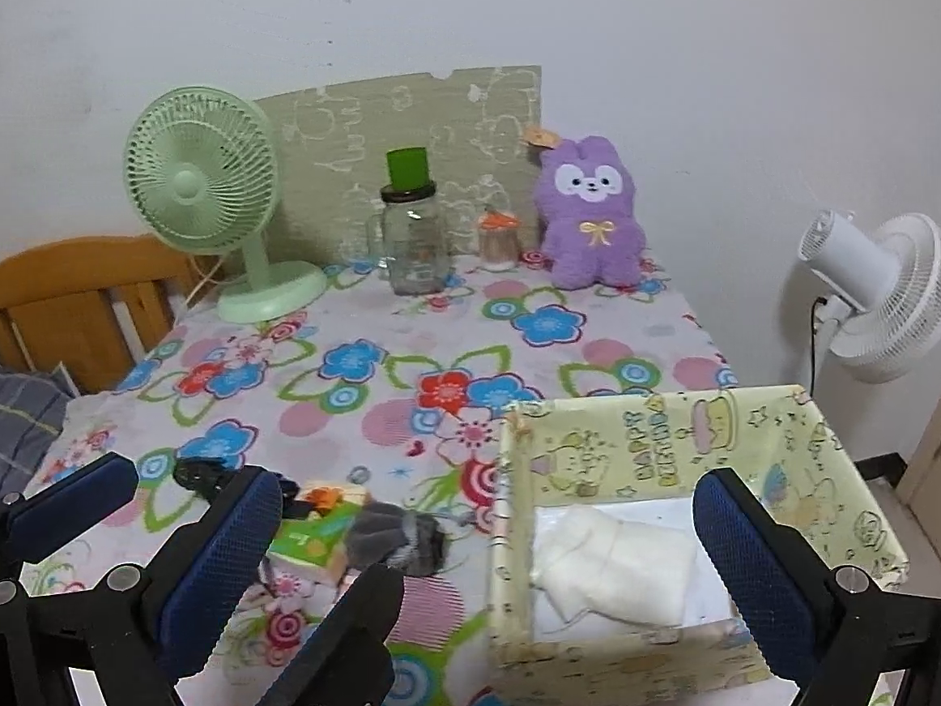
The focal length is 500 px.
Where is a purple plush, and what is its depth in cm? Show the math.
Pixel: (595, 240)
Opposite edges: (544, 219), (632, 208)
Apparent span = √((632 - 544)² + (219 - 208)²) = 89 px
Actual span ≈ 11.8 cm
Distance = focal length × actual span / apparent span = 500 × 11.8 / 89 = 66.3 cm
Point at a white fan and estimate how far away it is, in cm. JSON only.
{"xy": [896, 280], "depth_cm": 55.4}
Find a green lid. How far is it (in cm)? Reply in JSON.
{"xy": [406, 167], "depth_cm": 58.3}
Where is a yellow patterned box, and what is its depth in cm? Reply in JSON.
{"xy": [604, 448], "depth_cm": 29.1}
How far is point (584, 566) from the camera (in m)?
0.25
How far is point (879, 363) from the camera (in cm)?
55.8
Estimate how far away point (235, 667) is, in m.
0.23
